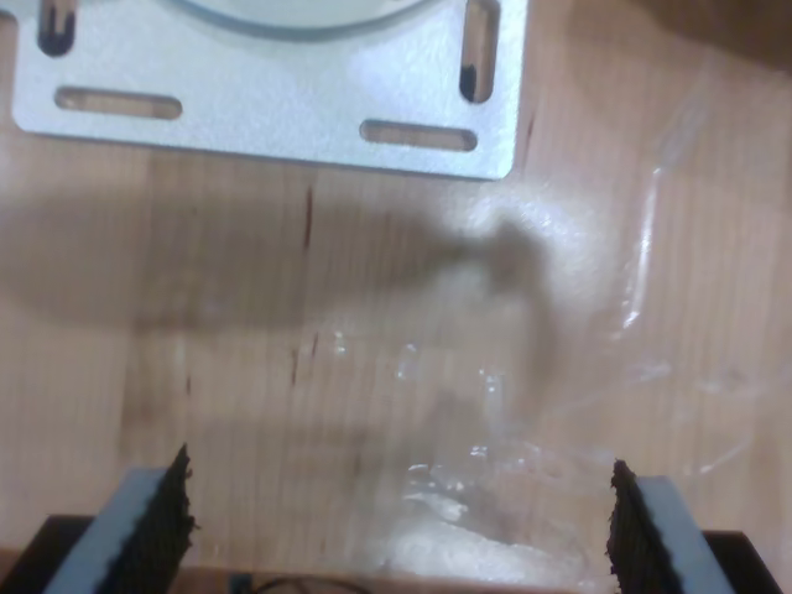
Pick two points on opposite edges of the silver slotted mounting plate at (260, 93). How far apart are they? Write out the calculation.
Physical size ≈ 12.5 cm
Opposite edges: (15, 89), (519, 89)
Size in pixels = 519 - 15 = 504 px
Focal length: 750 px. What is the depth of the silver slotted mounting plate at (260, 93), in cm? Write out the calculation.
Depth = focal length · physical size / size in pixels = 750 · 12.5 / 504 = 18.6 cm
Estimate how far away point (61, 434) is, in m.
0.196
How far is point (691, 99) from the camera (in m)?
0.208
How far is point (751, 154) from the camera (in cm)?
21.1
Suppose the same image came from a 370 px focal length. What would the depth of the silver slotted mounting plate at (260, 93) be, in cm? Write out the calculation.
Depth = focal length · physical size / size in pixels = 370 · 12.5 / 504 = 9.2 cm
